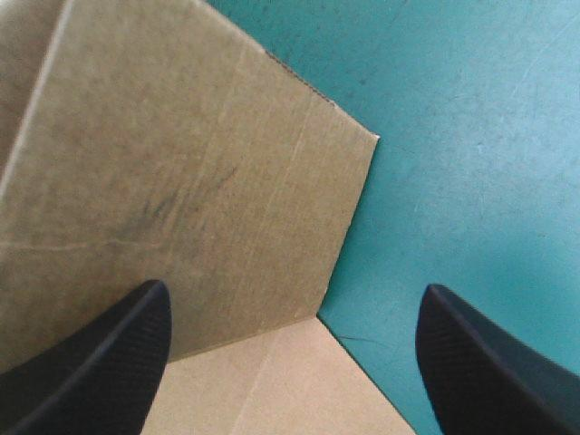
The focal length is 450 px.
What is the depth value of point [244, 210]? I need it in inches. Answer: 5.9 in
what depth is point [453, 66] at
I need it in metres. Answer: 0.228 m
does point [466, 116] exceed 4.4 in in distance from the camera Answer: yes
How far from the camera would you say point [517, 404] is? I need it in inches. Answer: 2.9 in
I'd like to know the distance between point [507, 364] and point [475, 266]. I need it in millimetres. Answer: 146 mm
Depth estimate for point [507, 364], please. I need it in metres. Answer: 0.081 m
